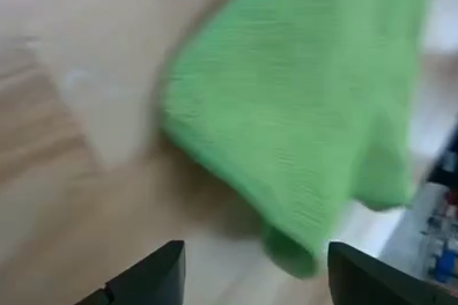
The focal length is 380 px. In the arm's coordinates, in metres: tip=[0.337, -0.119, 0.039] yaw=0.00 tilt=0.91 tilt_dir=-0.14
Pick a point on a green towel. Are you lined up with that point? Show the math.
Green towel: pixel (290, 86)
Spot straight below the gripper: (175, 221)
Gap right in the picture: about 0.048 m
Gap up in the picture: about 0.040 m
Picture right, in the arm's axes = (cos(yaw), sin(yaw)) = (cos(0.00), sin(0.00)) = (1.000, 0.000)
Picture up, in the arm's axes = (-sin(yaw), cos(yaw)) = (0.000, 1.000)
Move = gap right * picture right + gap up * picture up = 0.048 * (1.000, 0.000) + 0.040 * (0.000, 1.000) = (0.048, 0.040) m
Target = tip + move = (0.337, -0.119) + (0.048, 0.040) = (0.385, -0.079) m
Distance to move = sqrt(0.048^2 + 0.040^2) = 0.062 m
Lined up (within 0.02 m)? 0.062 >= 0.02, so no
